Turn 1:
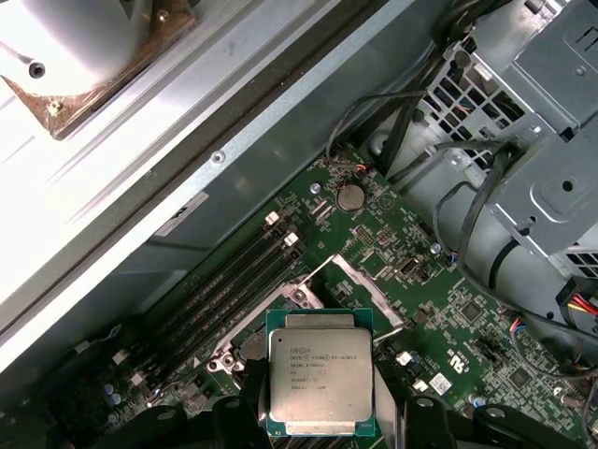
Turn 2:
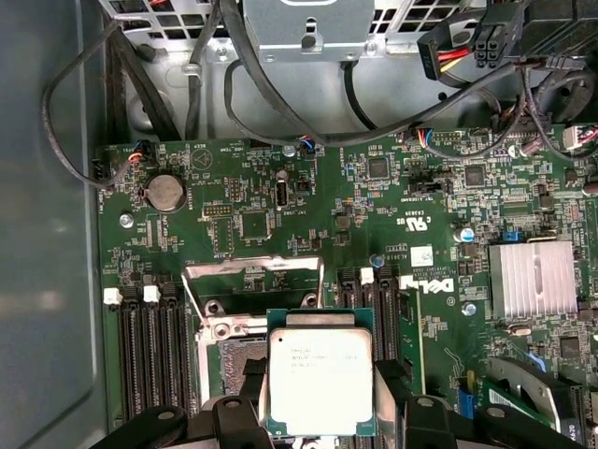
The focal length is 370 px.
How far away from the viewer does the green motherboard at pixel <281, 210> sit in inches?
approximately 8.4 in

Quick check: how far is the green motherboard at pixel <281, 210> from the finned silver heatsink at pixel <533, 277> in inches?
approximately 5.8 in

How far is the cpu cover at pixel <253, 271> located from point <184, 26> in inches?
approximately 5.7 in

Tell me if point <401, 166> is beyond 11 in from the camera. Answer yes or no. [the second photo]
no

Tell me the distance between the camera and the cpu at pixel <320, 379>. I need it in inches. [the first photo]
approximately 5.8 in

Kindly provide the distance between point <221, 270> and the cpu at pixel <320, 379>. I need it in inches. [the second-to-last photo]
approximately 6.0 in

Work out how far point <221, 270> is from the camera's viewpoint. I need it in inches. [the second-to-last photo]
approximately 11.1 in

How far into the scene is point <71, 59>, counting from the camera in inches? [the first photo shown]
approximately 10.8 in

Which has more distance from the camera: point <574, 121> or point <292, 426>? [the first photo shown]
point <574, 121>

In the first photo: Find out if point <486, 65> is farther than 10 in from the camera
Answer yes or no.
no

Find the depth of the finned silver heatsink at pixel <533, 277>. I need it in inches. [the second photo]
approximately 8.2 in

